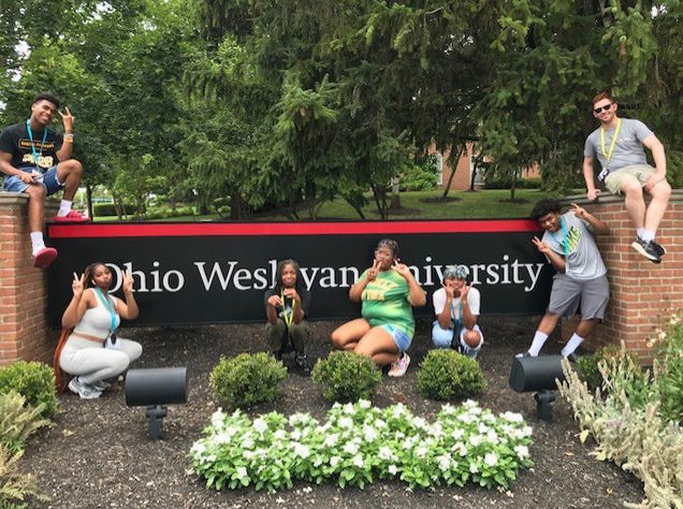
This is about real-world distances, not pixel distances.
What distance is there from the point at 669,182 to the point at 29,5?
477 inches

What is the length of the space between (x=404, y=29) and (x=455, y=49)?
1753 mm

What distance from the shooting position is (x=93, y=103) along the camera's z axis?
427 inches

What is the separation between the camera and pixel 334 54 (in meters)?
6.81

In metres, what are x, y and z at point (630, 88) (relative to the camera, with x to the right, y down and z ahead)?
(2.87, -1.64, 5.50)

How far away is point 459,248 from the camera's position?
6.02m

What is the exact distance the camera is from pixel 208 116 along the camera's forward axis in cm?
1309

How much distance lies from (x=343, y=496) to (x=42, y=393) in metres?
2.40

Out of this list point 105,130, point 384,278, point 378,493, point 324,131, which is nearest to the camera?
point 378,493

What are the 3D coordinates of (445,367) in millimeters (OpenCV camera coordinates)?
(834, 912, 4473)

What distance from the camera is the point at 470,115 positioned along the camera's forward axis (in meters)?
6.49

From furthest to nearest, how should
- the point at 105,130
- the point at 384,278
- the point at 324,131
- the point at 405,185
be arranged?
the point at 405,185 > the point at 105,130 > the point at 324,131 > the point at 384,278

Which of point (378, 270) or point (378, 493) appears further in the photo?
point (378, 270)

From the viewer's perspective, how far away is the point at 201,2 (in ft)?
26.5

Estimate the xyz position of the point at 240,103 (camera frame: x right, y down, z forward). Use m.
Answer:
(-1.40, -2.08, 7.66)

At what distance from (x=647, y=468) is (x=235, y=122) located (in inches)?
347

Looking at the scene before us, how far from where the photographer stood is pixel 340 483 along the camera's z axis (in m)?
3.15

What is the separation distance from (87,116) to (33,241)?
22.9 feet

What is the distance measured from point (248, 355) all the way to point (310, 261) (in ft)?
5.40

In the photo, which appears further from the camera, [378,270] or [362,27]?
[362,27]

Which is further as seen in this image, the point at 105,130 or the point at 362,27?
the point at 105,130

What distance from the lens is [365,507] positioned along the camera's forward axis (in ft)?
9.95

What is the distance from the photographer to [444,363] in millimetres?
4480
